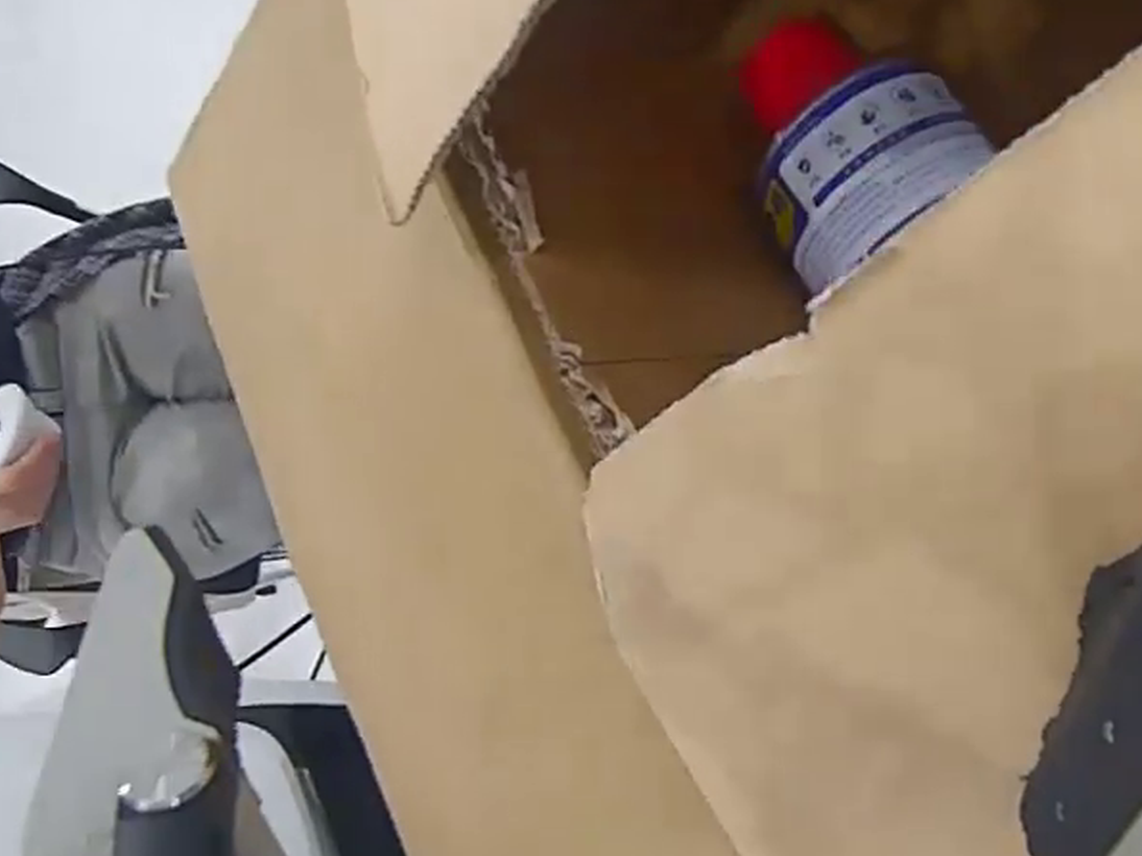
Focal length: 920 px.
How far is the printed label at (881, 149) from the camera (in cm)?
26.2
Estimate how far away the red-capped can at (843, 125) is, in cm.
26.6
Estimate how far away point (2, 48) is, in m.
2.349
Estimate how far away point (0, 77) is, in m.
2.360
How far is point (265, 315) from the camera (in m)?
0.281
